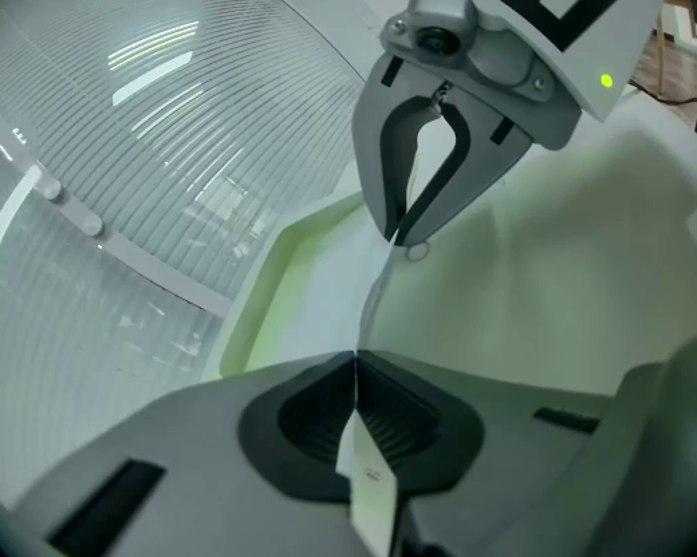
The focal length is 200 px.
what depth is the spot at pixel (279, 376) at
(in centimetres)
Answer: about 7.5 centimetres
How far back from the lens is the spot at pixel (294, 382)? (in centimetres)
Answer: about 7.1 centimetres
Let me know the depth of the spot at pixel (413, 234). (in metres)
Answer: about 0.130 metres
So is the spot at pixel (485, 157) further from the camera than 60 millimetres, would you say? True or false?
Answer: true
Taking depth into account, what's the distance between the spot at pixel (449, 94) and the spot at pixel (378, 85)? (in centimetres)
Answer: about 4.0 centimetres
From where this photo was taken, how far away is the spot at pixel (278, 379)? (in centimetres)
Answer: about 7.3 centimetres
